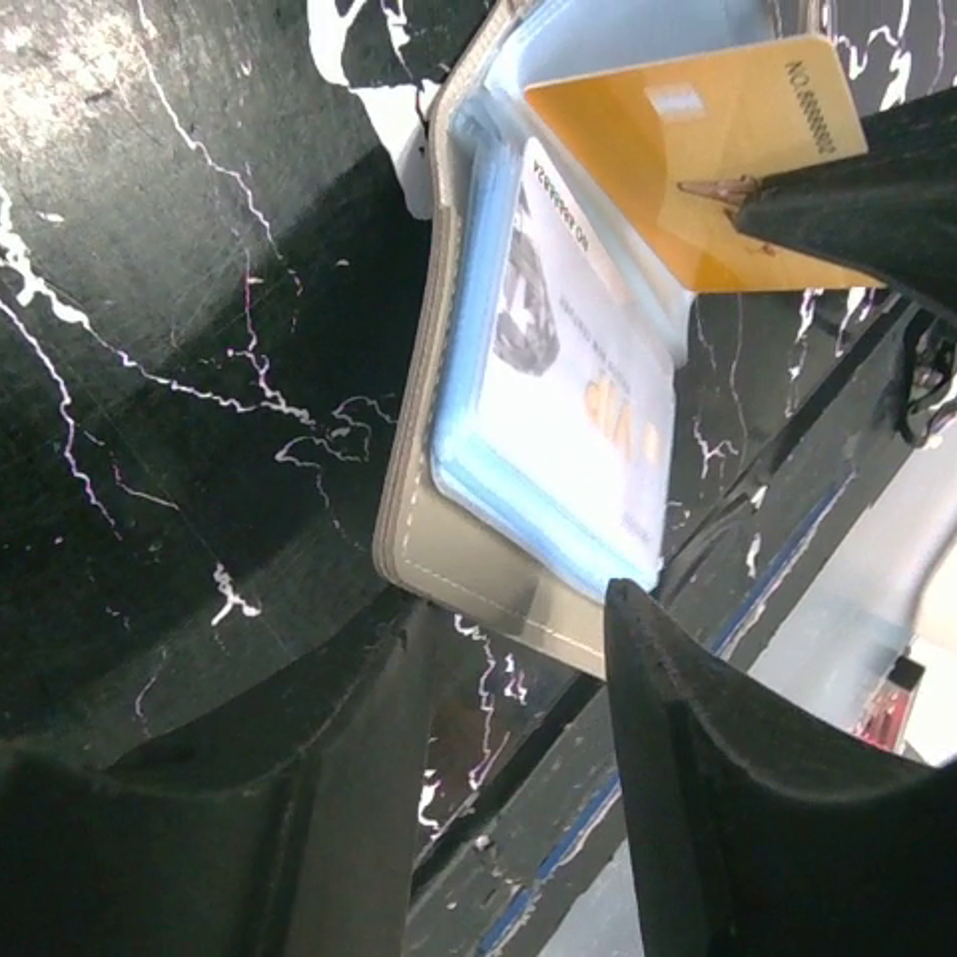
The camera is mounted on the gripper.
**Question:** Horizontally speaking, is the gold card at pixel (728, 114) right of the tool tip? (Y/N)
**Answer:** Y

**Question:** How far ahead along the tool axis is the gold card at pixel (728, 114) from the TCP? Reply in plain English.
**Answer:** The approach-axis offset between the TCP and the gold card at pixel (728, 114) is 0.059 meters.

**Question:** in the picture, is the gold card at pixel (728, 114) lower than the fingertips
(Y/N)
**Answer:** N.

